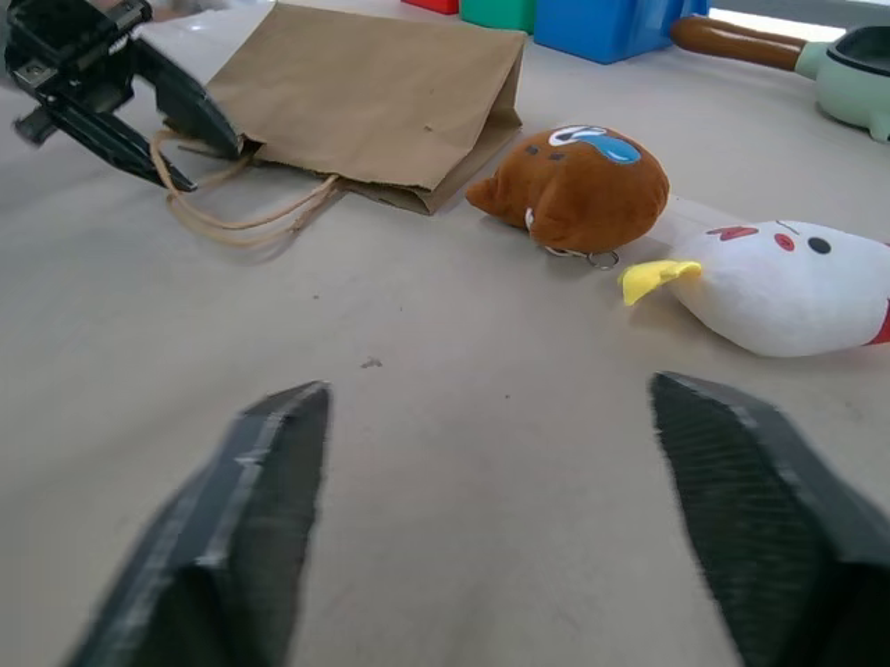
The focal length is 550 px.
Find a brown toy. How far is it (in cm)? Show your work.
Location: (581, 186)
Opposite edges: (513, 149), (648, 229)
Size in the image = √((648 − 513)² + (229 − 149)²) = 157 px
Actual size ≈ 7.8 cm
Depth = focal length × actual size ÷ size in the image = 550 × 7.8 ÷ 157 = 27.3 cm
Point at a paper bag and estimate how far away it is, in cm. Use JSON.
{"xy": [391, 104], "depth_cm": 35.7}
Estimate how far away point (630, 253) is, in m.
0.28
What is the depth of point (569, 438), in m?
0.20
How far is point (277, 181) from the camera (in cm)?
33.0
